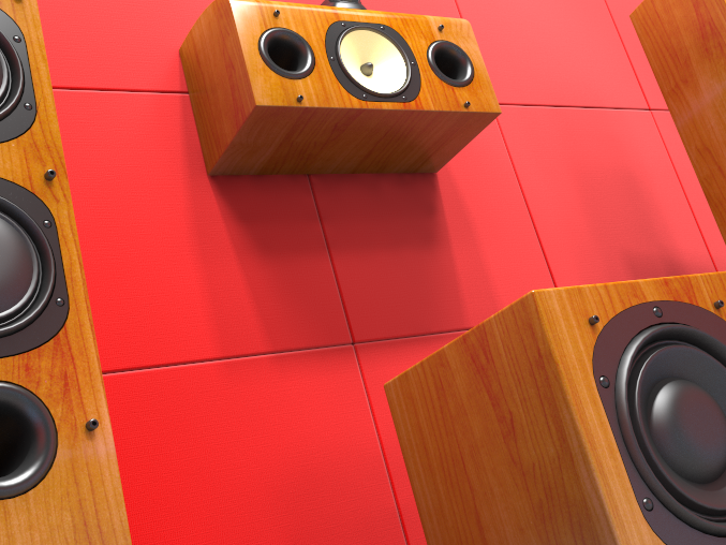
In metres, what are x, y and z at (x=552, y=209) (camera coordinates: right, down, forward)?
(0.40, -0.13, 2.02)

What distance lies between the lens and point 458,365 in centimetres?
118

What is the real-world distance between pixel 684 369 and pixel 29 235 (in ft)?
2.46

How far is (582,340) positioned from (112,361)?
734mm

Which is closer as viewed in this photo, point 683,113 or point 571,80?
point 683,113

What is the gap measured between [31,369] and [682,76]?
1.42 meters

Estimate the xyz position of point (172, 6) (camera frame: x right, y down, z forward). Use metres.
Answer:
(-0.36, -0.50, 1.76)

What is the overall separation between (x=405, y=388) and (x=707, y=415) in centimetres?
39

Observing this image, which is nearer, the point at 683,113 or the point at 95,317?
the point at 95,317

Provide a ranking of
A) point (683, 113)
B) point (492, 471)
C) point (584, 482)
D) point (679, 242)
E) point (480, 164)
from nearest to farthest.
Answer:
point (584, 482), point (492, 471), point (683, 113), point (480, 164), point (679, 242)

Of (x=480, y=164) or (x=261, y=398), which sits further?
(x=480, y=164)

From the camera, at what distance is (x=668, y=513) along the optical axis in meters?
1.02

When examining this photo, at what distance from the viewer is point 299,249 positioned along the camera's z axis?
1.68 meters

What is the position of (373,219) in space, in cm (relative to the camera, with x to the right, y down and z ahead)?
(2, -10, 179)

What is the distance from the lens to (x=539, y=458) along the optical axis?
1061mm

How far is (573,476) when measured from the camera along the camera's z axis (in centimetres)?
102

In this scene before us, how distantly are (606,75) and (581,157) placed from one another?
0.29m

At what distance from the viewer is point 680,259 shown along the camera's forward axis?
215 cm

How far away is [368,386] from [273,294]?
226 mm

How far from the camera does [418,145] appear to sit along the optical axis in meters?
1.76

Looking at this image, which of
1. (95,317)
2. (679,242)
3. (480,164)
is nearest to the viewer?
(95,317)

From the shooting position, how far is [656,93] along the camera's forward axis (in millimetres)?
2369

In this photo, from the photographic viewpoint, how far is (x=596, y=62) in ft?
7.56
